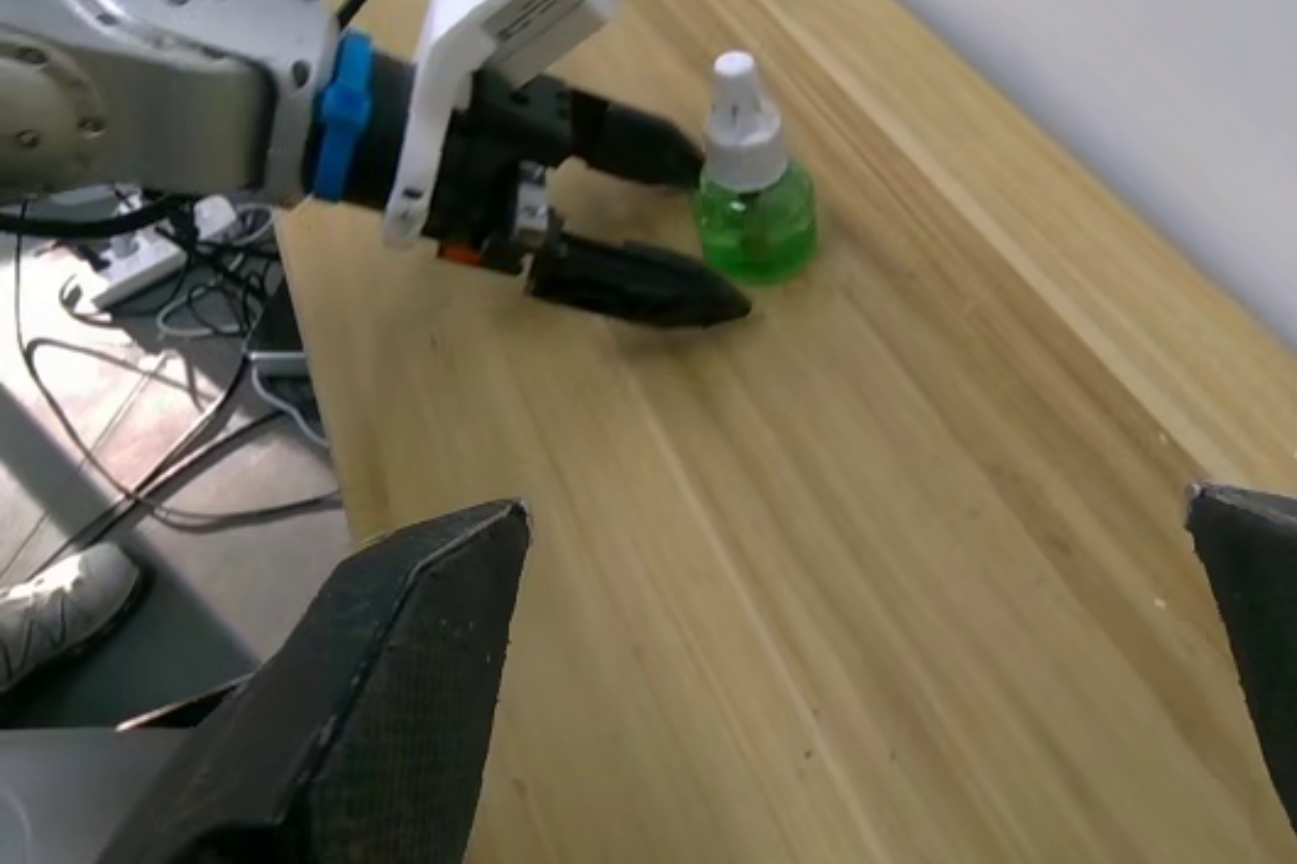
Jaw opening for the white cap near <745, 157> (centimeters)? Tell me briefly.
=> The white cap near <745, 157> measures 2.5 centimeters across.
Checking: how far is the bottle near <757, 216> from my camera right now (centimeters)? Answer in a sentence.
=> The distance from the camera to the bottle near <757, 216> is 33.1 centimeters.
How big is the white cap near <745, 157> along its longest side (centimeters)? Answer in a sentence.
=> The true length of the white cap near <745, 157>, not its pixel size, is 4.4 centimeters.
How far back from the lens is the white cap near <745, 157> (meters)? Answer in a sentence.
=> The distance from the camera to the white cap near <745, 157> is 0.316 meters.
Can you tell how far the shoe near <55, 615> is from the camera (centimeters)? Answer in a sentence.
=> In camera coordinates, the shoe near <55, 615> has a depth of 103.0 centimeters.
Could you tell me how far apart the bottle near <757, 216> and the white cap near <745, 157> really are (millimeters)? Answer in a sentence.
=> In the real scene, the bottle near <757, 216> and the white cap near <745, 157> are separated by 22 millimeters, point to point.
